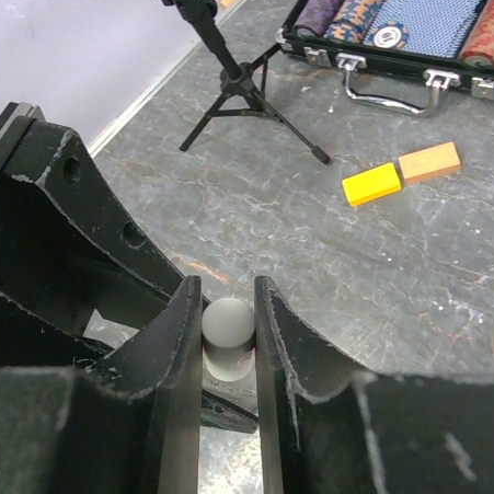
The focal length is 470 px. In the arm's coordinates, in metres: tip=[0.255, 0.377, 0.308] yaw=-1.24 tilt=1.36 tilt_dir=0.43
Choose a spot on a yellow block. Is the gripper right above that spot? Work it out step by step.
Yellow block: at (371, 184)
Where the gripper would land: (374, 394)
Error right in the picture: about 0.023 m
Error up in the picture: about 0.189 m
Picture right, in the arm's axes = (cos(yaw), sin(yaw)) = (cos(-1.24), sin(-1.24)) = (0.325, -0.946)
Picture up, in the arm's axes = (-sin(yaw), cos(yaw)) = (0.946, 0.325)
Move = error right * picture right + error up * picture up = 0.023 * (0.325, -0.946) + 0.189 * (0.946, 0.325) = (0.186, 0.040) m
New position = tip + move = (0.255, 0.377) + (0.186, 0.040) = (0.441, 0.417) m
Length of the move = sqrt(0.186^2 + 0.040^2) = 0.190 m
Lined up (within 0.02 m)? 0.190 >= 0.02, so no
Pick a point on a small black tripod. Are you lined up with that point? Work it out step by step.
Small black tripod: at (197, 7)
Where the gripper would land: (374, 394)
Error right in the picture: about -0.087 m
Error up in the picture: about 0.307 m
Picture right, in the arm's axes = (cos(yaw), sin(yaw)) = (cos(-1.24), sin(-1.24)) = (0.325, -0.946)
Picture up, in the arm's axes = (-sin(yaw), cos(yaw)) = (0.946, 0.325)
Move = error right * picture right + error up * picture up = -0.087 * (0.325, -0.946) + 0.307 * (0.946, 0.325) = (0.262, 0.182) m
New position = tip + move = (0.255, 0.377) + (0.262, 0.182) = (0.517, 0.559) m
Length of the move = sqrt(0.262^2 + 0.182^2) = 0.319 m
Lined up (within 0.02 m)? 0.319 >= 0.02, so no
